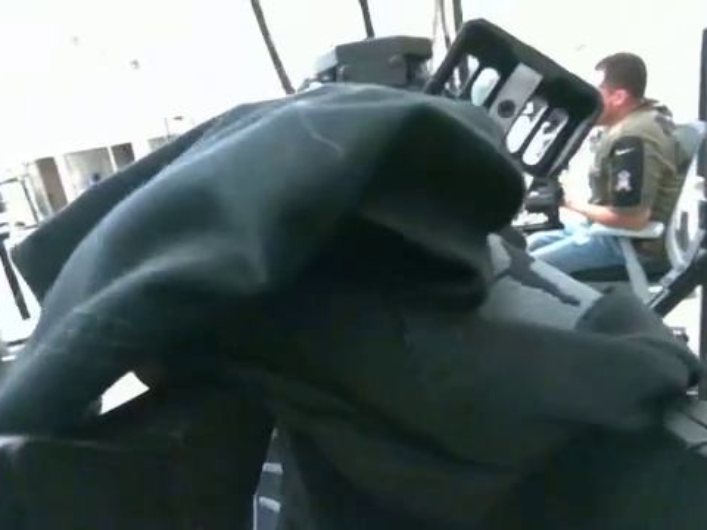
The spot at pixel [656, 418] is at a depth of 2.5 inches.
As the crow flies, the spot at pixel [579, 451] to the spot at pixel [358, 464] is 1.3 inches.
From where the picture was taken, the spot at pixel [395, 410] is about 2.7 inches away.
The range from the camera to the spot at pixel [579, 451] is 2.8 inches.
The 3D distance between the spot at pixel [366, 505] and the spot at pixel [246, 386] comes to 1.1 inches.
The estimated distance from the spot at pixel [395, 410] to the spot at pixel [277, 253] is 1.1 inches.
